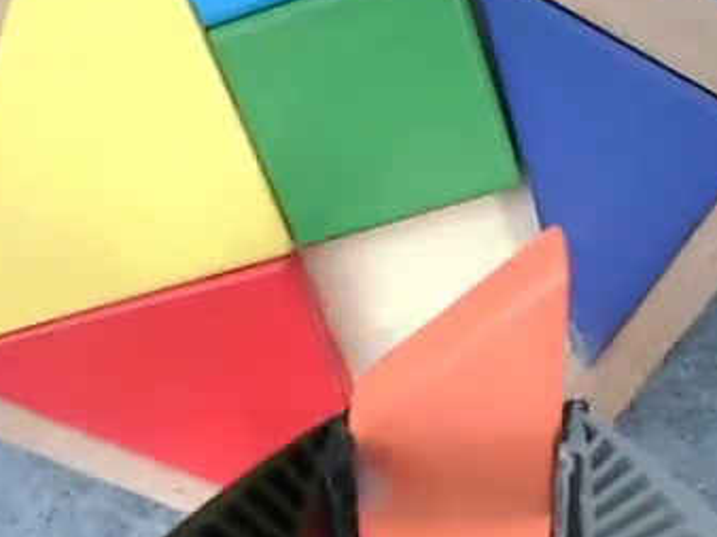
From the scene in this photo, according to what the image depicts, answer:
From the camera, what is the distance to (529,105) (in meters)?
0.134

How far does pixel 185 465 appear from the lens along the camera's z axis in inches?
6.75

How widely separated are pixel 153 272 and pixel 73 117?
0.026 meters

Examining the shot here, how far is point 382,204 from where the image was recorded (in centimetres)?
14.2

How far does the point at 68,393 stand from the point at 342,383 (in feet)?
0.151

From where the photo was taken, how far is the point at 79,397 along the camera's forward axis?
165 mm

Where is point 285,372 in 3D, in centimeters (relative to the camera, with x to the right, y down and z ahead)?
(-1.2, 1.7, 16.0)

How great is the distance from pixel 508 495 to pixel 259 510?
0.041 meters

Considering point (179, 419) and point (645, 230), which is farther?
point (179, 419)

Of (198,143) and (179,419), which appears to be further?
(179,419)

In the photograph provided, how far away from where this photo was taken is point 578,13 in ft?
0.422

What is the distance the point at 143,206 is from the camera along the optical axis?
0.146 meters

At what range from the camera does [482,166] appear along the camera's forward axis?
138 mm

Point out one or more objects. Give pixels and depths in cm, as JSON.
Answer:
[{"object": "green square", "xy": [363, 96], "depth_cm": 13.4}, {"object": "wooden tray", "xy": [639, 9], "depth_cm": 12.8}, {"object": "yellow triangle", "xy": [85, 136], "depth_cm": 14.1}]

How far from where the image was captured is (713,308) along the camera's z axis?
157 mm

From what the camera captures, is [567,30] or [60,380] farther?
[60,380]

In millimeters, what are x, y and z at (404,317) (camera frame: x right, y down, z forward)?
(8, 8, 159)

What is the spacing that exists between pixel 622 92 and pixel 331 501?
68 millimetres
